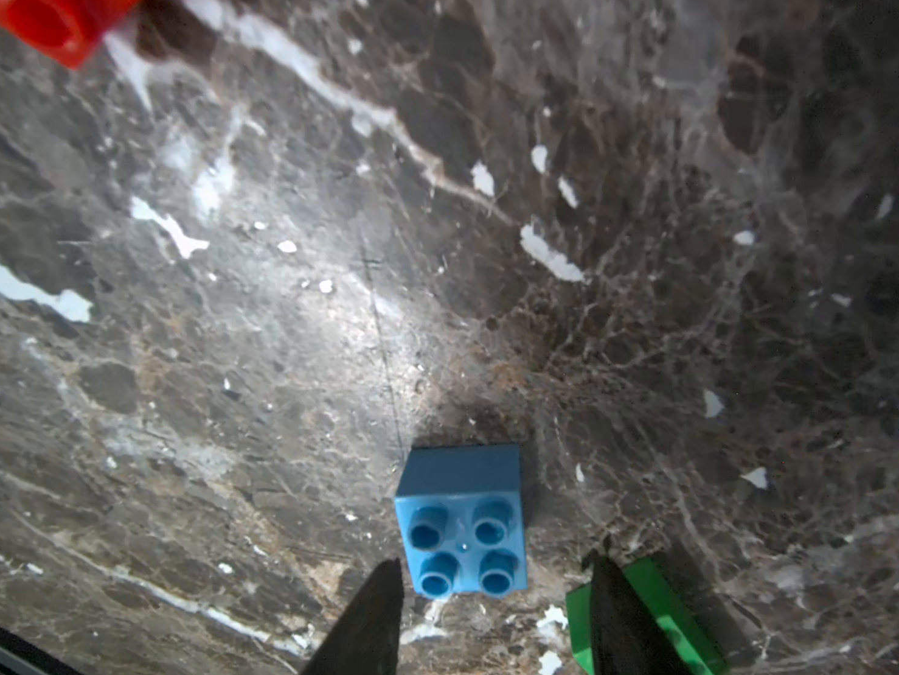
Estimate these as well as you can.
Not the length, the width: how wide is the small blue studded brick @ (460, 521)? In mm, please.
32 millimetres or so.
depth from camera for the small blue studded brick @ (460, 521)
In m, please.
The camera is 0.104 metres from the small blue studded brick @ (460, 521).
